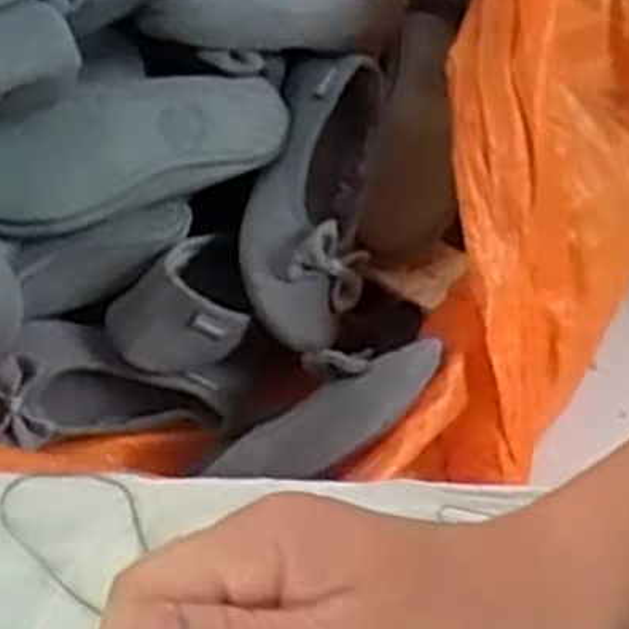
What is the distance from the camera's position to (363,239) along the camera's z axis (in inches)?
37.08

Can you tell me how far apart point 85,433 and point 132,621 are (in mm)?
580

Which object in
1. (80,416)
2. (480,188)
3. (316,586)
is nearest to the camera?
(316,586)

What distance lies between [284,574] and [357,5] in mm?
721

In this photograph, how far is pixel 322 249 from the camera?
2.673 ft

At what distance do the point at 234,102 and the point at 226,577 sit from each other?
2.039 ft

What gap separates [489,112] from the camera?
785mm

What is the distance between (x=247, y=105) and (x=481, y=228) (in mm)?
208

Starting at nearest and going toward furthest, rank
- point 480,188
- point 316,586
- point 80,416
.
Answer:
point 316,586 < point 480,188 < point 80,416

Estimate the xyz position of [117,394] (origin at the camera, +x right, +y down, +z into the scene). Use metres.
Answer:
(-0.151, 0.060, 0.854)

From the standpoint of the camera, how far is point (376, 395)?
764 mm

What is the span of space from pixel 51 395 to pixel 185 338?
0.122 m

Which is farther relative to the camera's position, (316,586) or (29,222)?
(29,222)

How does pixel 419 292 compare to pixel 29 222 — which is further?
pixel 419 292

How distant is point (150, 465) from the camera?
85.4 centimetres

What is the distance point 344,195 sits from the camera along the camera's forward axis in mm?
919

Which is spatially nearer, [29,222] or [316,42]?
[29,222]

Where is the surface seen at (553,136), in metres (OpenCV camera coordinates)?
(0.162, -0.120, 0.811)

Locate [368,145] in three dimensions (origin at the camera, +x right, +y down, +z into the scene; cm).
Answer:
(4.1, -13.2, 92.0)

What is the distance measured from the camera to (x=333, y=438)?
0.761m

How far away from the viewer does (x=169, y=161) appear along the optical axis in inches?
32.64

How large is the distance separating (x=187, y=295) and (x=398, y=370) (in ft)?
0.516

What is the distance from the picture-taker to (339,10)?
3.005 feet
